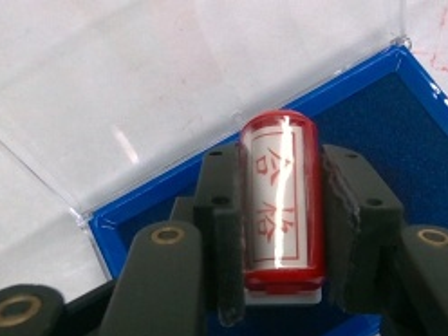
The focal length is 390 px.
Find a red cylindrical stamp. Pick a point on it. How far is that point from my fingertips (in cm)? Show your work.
Where the fingertips would meet: pixel (270, 199), depth ≈ 10.8 cm
Red cylindrical stamp: pixel (277, 138), depth ≈ 10.8 cm
Forward = object depth - fingertip depth = 10.8 - 10.8 = 0.0 cm
Right of the fingertips ≈ 0.2 cm
Down from the fingertips ≈ -1.7 cm
Distance = √(forward² + right² + down²) = √(0.0² + 0.2² + (-1.7)²) = 1.7 cm
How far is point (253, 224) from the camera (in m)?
0.104
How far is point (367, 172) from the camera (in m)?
0.097
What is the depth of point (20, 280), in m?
0.153
